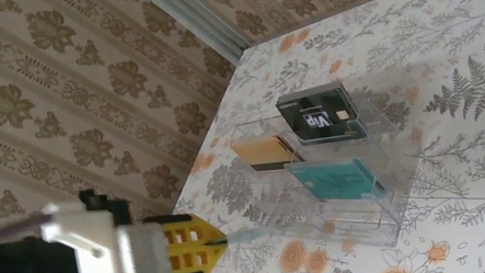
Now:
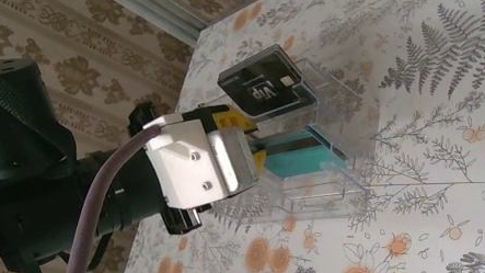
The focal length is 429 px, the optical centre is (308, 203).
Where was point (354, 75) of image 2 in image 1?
[399, 98]
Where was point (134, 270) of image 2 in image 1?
hidden
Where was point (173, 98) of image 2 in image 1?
[211, 109]
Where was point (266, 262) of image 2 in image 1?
[302, 263]
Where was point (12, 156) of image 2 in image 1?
moved
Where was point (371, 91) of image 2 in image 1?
[416, 114]
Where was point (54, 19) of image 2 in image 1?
[113, 25]
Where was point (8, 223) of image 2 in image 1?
moved
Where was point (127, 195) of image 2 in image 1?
moved
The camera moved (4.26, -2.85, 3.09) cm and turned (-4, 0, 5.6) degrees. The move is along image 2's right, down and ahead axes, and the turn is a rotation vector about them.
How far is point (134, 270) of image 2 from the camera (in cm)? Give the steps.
In image 1: hidden, so can't triangulate
Depth by eye ~ 69.4 cm
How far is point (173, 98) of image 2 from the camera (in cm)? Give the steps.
In image 1: (211, 109)
Lens distortion: small
Corrected for the turn = (211, 109) rotated by (4, 0, -5.6) degrees = (199, 87)
Parallax in x = 199 - 173 = 26 px
Pixels from centre = 199 - 308 = -109 px
Depth = (focal length * move right - pixels from centre * move ahead) / parallax = (429 * 4.26 - (-109) * 3.09) / 26 = (1827.54 - (-336.81)) / 26 = 2164.35 / 26 = 83.2 cm
